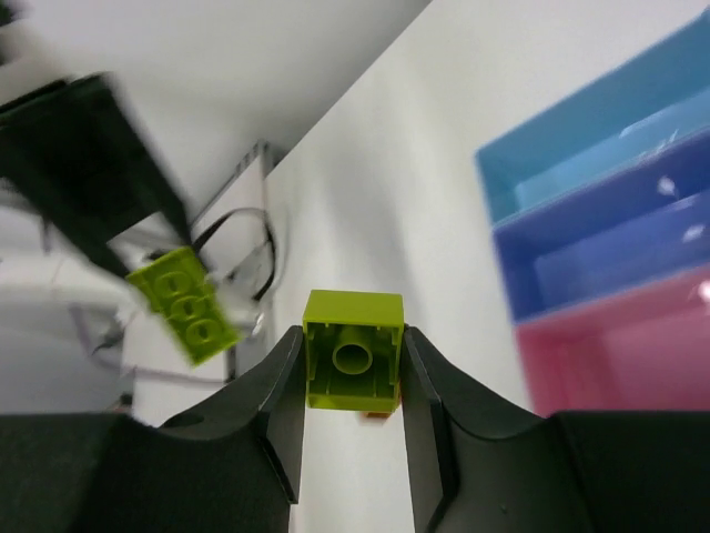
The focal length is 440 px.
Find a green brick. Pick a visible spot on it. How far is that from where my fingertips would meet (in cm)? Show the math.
Where the fingertips would meet: at (354, 335), depth: about 14.9 cm
Green brick: at (179, 291), depth: about 24.7 cm
Ahead = object depth - fingertip depth = 24.7 - 14.9 = 9.8 cm
Right of the fingertips: about -10.2 cm
Down from the fingertips: about -1.0 cm
Straight-line distance = sqrt(ahead^2 + right^2 + down^2) = sqrt(9.8^2 + (-10.2)^2 + (-1.0)^2) = 14.2 cm
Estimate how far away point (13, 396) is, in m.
1.44
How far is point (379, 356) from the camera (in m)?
0.15
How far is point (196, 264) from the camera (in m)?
0.25
